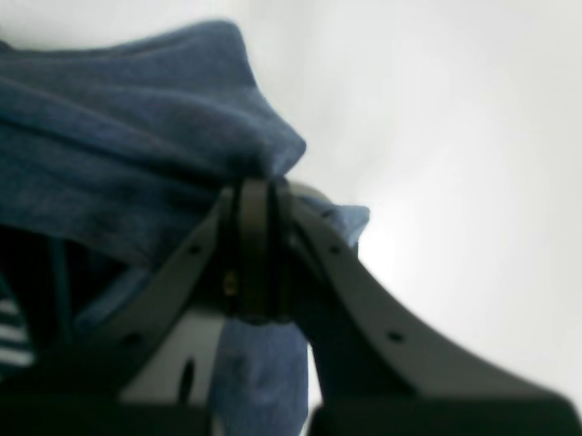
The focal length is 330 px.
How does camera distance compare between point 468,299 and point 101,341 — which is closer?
point 101,341

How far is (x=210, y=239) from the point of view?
0.09m

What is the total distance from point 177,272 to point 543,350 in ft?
1.10

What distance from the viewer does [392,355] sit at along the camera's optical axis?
0.06 meters

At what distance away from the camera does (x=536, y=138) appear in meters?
0.27

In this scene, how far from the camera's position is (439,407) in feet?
0.13

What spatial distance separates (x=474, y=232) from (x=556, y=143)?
0.323 feet

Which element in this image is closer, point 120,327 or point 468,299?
point 120,327

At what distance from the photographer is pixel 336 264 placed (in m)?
0.08

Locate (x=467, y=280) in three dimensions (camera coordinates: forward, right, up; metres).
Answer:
(0.263, 0.133, -0.048)

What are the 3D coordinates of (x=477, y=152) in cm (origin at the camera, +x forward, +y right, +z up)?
(25.3, 13.5, 4.8)

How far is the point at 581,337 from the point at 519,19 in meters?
0.27

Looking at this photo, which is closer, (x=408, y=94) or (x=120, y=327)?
(x=120, y=327)

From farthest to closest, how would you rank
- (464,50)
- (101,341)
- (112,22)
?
(464,50)
(112,22)
(101,341)

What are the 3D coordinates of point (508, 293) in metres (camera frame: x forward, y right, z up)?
(0.276, 0.172, -0.060)

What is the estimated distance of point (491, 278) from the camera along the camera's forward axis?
26.9 centimetres

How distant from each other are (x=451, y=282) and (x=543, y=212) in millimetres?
97

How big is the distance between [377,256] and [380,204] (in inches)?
1.42

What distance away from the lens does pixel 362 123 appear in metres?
0.22

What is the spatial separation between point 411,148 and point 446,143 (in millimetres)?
28

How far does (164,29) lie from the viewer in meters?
0.18

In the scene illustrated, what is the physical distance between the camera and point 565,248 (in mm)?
288

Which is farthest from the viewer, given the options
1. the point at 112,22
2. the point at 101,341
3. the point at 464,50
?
the point at 464,50
